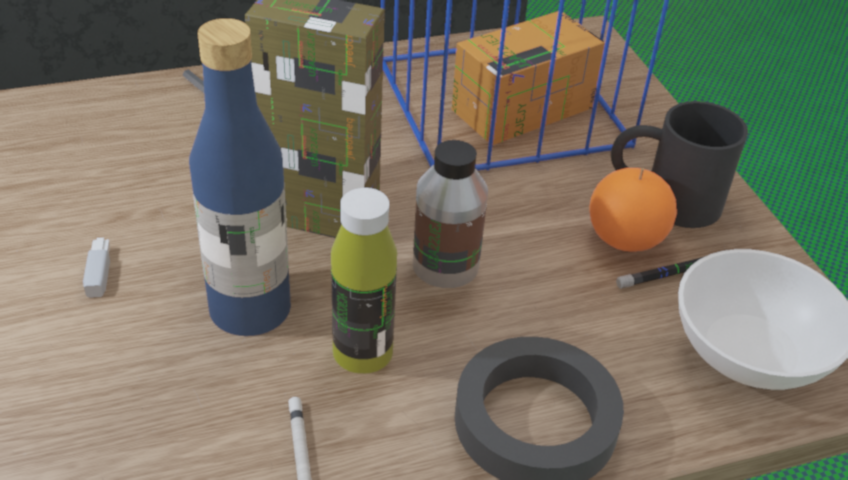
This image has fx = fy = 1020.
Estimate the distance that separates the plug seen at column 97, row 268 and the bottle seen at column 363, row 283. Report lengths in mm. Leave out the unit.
227
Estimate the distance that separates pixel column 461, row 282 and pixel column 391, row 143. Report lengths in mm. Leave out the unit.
187
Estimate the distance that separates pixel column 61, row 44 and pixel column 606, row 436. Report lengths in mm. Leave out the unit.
811
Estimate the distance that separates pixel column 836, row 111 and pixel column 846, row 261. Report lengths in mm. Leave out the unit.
559
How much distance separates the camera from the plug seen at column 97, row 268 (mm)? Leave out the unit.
752
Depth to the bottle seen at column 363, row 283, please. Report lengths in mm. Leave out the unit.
649
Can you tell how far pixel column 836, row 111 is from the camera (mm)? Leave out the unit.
2481
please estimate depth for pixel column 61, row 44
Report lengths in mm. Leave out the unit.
1156
